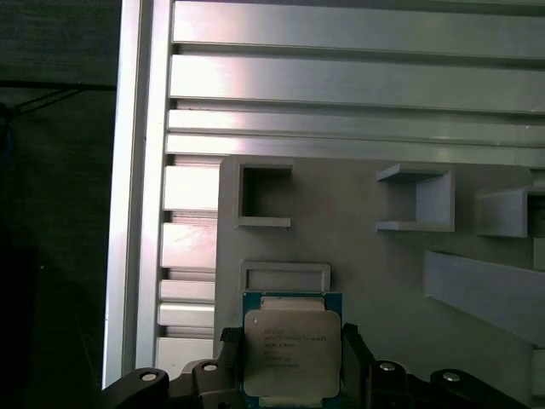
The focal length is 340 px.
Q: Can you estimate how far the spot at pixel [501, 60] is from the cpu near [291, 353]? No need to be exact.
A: 25 centimetres
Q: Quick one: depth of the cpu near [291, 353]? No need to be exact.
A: 15 centimetres
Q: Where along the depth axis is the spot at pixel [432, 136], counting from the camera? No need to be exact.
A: 24 centimetres
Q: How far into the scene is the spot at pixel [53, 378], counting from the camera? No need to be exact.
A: 105 centimetres
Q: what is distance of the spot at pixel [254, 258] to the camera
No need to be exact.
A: 23 centimetres
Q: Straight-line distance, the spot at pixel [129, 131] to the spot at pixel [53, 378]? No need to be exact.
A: 117 centimetres
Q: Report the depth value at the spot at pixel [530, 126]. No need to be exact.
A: 24 centimetres
